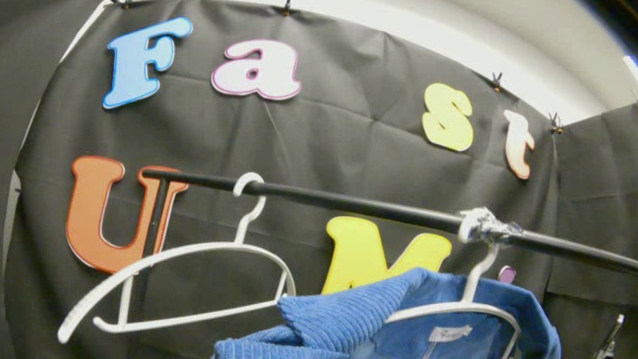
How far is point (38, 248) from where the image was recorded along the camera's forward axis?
428 millimetres

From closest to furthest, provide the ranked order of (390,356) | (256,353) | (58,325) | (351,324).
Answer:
(256,353) → (351,324) → (390,356) → (58,325)

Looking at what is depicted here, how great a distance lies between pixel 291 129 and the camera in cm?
64.9

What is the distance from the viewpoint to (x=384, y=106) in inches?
28.42

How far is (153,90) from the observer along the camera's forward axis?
1.937 feet

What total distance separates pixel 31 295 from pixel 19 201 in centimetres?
29.4

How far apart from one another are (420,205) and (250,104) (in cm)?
48.2

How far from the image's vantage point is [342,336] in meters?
0.126

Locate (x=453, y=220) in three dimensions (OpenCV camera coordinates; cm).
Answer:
(11.4, 3.3, 22.0)

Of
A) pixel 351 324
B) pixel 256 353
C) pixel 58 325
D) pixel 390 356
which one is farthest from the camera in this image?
pixel 58 325

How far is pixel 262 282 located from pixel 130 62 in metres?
0.716

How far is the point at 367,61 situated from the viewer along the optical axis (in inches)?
29.72

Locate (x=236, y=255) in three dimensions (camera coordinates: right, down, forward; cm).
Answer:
(-16.7, 17.7, 55.0)

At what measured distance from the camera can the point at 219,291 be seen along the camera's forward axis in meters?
0.523

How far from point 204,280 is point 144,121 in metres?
0.444

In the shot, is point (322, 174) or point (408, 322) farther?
point (322, 174)

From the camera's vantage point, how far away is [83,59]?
0.553 m

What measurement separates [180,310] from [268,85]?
0.618m

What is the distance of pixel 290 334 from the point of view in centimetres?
12.5

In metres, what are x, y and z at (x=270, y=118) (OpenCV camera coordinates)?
(-0.105, -0.162, 0.644)

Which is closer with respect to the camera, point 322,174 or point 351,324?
point 351,324

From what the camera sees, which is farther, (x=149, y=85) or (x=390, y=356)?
(x=149, y=85)

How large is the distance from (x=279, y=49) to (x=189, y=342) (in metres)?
0.846
